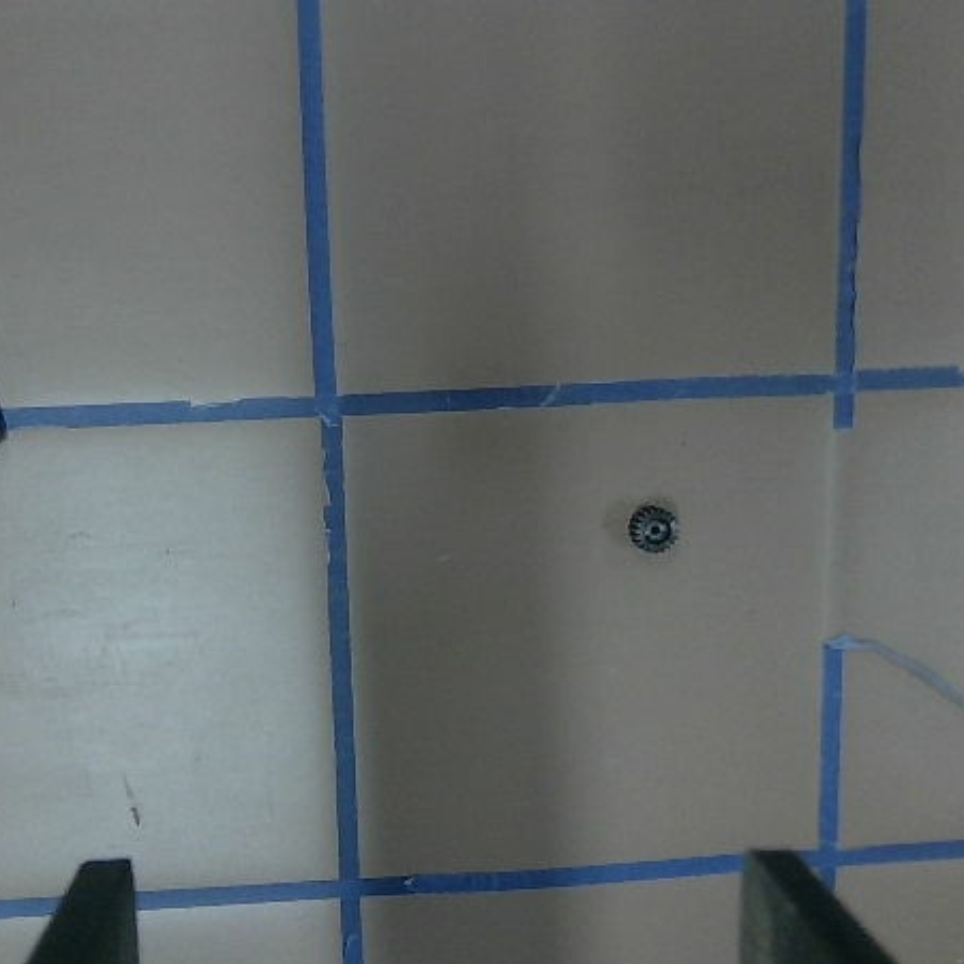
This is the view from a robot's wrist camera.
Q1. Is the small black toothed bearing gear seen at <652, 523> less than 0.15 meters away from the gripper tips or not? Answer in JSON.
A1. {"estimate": false}

